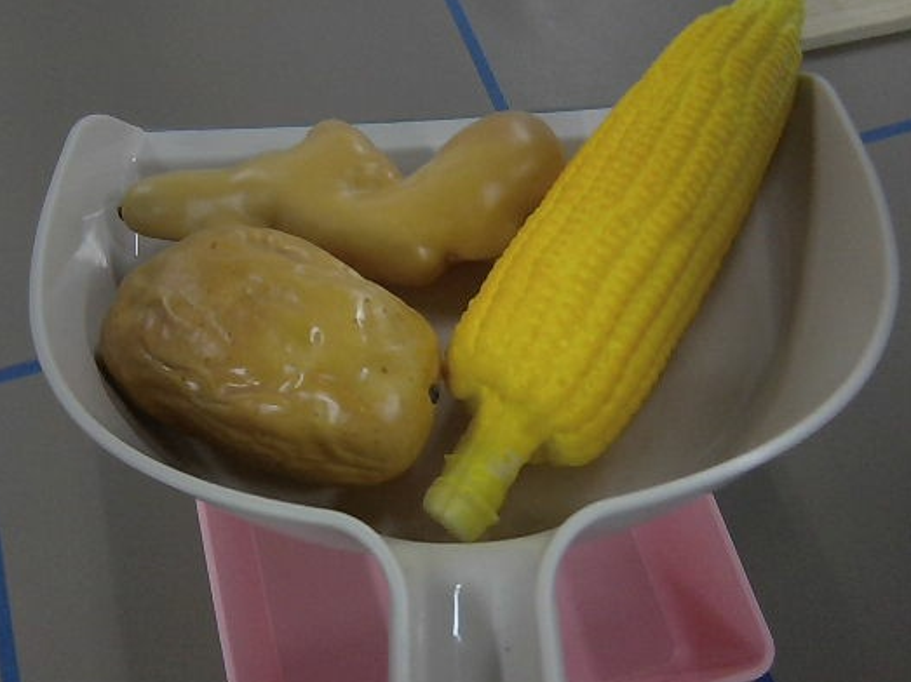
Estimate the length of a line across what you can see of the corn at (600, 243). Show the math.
True span ≈ 4.6 cm
Edge pixels: (540, 206), (699, 306)
Span in the image = √((699 − 540)² + (306 − 206)²) = 188 px
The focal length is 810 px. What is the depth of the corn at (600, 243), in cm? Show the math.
Distance = focal length × true span / span in the image = 810 × 4.6 / 188 = 19.8 cm
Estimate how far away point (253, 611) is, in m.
0.42
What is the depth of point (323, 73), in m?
0.61
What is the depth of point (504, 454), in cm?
17.8
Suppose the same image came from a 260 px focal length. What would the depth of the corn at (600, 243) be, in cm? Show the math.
Distance = focal length × true span / span in the image = 260 × 4.6 / 188 = 6.4 cm
